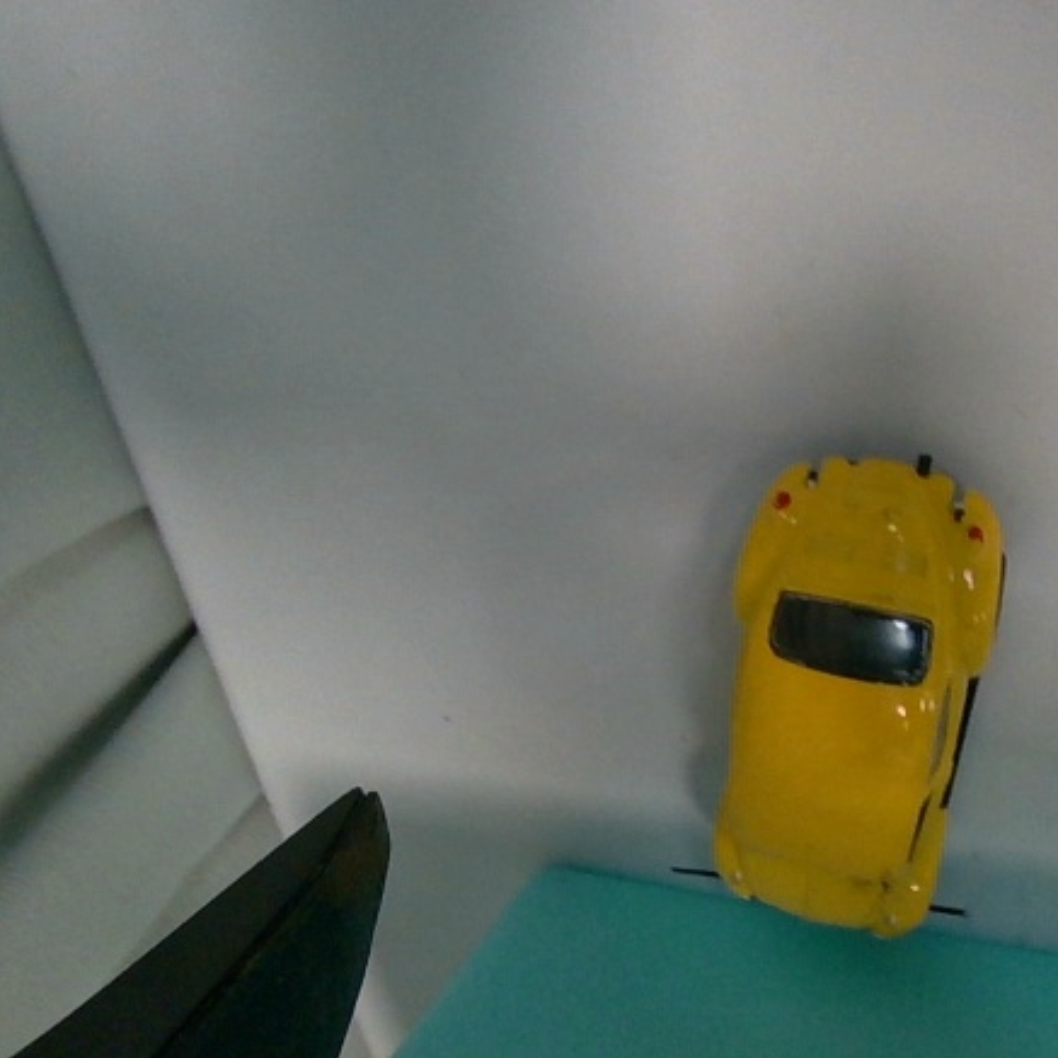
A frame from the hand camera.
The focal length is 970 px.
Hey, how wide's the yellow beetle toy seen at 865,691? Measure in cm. I'd put it at 4.1 centimetres.
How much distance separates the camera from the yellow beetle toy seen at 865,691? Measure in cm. That's 15.4 centimetres.
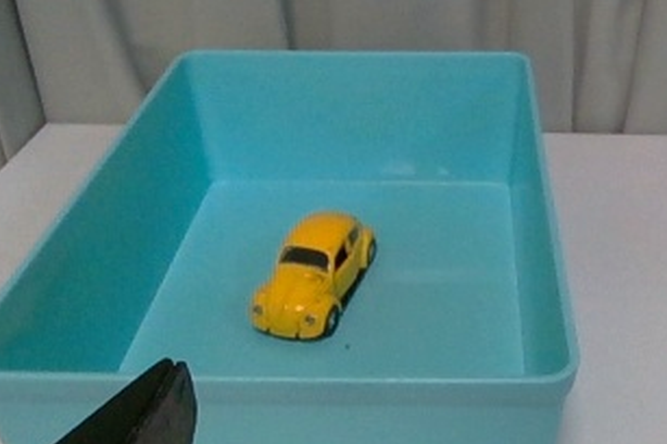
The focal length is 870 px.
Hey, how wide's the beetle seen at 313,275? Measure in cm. I'd put it at 4.2 centimetres.
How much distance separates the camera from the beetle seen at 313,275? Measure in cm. That's 46.7 centimetres.
